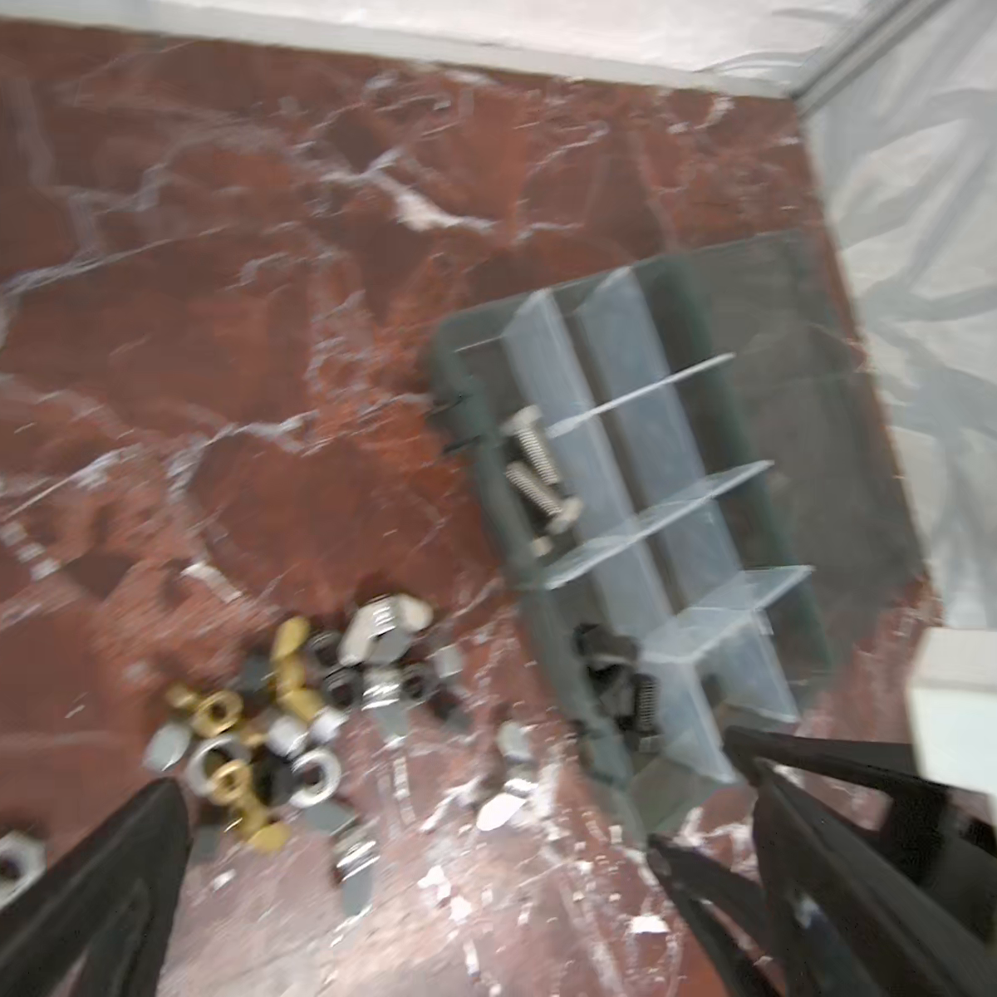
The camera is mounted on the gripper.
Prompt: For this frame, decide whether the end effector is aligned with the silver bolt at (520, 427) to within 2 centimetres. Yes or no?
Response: No

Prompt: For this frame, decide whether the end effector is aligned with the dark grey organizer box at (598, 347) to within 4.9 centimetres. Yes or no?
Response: No

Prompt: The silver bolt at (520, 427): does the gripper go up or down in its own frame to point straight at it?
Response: Down.

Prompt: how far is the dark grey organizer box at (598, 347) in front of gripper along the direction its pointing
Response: Roughly 33.1 centimetres.

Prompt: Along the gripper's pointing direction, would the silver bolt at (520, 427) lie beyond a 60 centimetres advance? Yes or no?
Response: No

